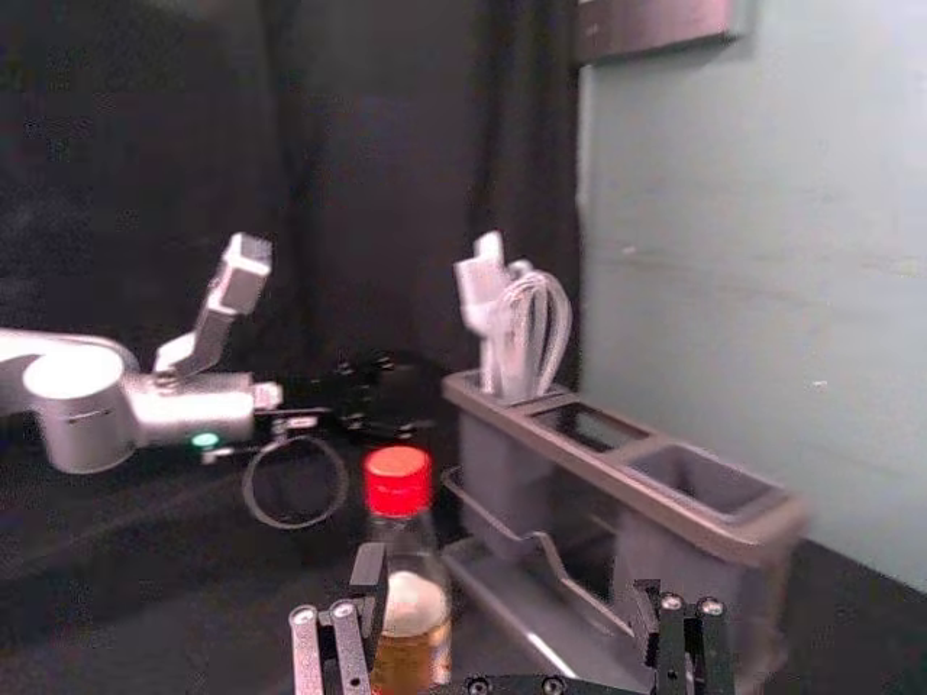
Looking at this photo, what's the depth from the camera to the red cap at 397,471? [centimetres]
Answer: 26.2
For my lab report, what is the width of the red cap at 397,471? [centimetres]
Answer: 3.0
